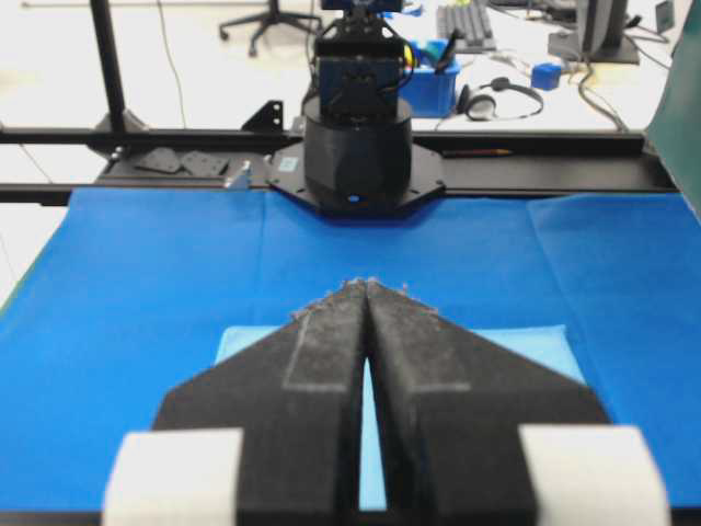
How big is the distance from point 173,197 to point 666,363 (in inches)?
19.85

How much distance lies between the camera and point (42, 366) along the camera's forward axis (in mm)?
534

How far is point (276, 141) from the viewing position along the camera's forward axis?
33.88 inches

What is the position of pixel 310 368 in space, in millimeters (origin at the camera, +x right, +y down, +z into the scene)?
(-5, 13, 95)

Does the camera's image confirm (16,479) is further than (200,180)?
No

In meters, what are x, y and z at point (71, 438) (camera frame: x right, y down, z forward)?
(-0.185, 0.112, 0.479)

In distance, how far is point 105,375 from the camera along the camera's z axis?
52.8 cm

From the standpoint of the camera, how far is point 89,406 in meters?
0.501

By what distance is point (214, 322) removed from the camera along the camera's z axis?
1.916ft

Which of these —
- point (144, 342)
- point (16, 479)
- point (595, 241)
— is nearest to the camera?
point (16, 479)

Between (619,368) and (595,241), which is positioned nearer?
(619,368)

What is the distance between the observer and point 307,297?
617 millimetres

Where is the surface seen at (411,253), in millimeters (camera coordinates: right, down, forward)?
(62, -19, 681)

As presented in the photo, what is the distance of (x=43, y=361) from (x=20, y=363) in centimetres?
1.6

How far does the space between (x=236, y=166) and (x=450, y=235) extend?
27.5 centimetres

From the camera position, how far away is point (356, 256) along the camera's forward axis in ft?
2.208

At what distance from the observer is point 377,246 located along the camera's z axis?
0.691 meters

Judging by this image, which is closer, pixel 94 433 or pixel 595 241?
pixel 94 433

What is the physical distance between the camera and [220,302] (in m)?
0.608

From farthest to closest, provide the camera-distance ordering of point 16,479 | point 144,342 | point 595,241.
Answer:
1. point 595,241
2. point 144,342
3. point 16,479

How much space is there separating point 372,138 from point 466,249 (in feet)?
0.458

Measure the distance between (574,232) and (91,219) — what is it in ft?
1.605

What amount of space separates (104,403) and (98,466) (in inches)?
2.10
